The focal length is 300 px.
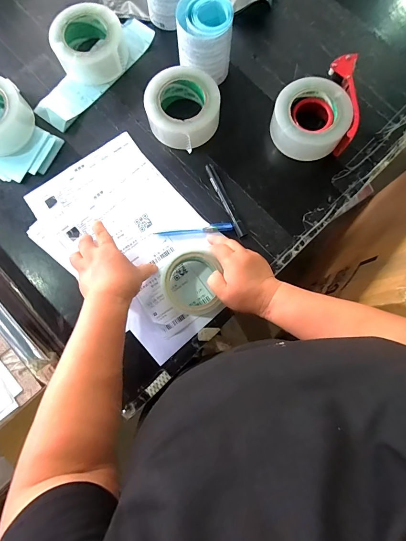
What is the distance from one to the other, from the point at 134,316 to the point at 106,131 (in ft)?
1.11

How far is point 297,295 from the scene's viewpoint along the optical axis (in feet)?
1.30

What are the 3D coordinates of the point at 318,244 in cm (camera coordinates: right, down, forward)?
(63.2, -14.2, 161.9)

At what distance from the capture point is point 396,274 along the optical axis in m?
0.51

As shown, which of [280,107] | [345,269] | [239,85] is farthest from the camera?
[345,269]

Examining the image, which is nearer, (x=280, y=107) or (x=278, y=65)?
(x=280, y=107)

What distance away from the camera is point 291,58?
56.8cm

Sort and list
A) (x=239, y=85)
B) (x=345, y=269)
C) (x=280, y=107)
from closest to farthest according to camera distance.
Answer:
1. (x=280, y=107)
2. (x=239, y=85)
3. (x=345, y=269)

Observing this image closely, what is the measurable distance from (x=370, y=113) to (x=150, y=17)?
1.493 feet

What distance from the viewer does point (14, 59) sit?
57.0 centimetres

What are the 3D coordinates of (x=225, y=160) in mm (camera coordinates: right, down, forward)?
(41, -198, 532)

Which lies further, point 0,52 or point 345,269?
point 345,269

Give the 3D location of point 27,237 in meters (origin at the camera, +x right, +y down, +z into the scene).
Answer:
(-0.302, -0.056, 0.511)

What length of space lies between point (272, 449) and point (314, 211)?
426 mm

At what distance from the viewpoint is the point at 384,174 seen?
1449 millimetres

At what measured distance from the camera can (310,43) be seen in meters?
0.57

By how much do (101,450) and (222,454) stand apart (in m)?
0.18

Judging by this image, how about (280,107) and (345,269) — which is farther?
(345,269)

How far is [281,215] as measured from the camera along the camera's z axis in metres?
0.52

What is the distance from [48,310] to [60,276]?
60 mm

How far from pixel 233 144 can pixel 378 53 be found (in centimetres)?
34.8

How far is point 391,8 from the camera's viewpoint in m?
0.60

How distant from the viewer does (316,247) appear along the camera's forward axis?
64.56 inches
